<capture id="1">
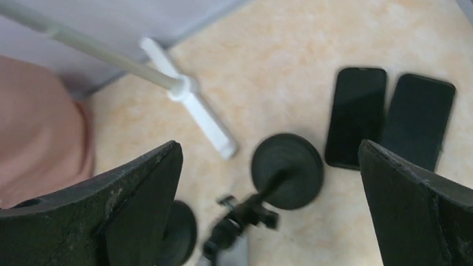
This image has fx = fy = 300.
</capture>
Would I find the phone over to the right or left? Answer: right
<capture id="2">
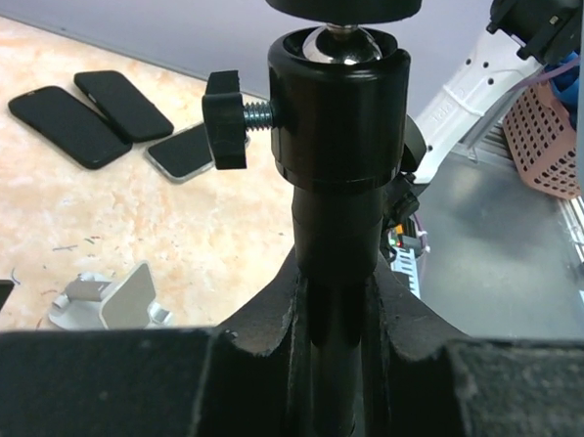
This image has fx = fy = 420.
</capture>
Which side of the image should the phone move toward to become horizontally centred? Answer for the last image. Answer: right
